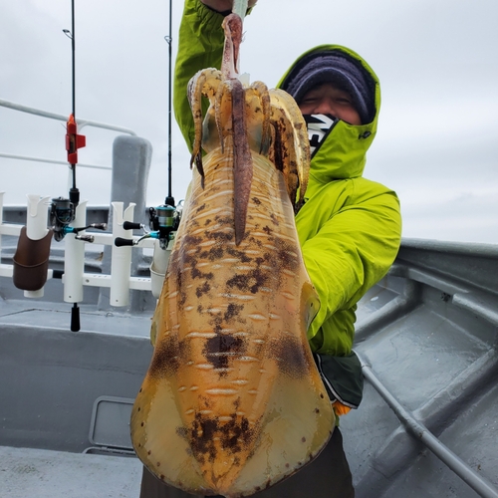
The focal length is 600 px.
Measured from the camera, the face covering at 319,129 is 5.2 feet away.
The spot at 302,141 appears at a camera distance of 3.8 feet.
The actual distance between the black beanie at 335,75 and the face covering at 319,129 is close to 0.5 feet.
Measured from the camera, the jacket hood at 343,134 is 5.1 feet away.
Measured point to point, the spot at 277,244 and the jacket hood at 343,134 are 1.8 feet apart.
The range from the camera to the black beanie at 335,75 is 5.2 feet.
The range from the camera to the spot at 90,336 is 7.7 feet.
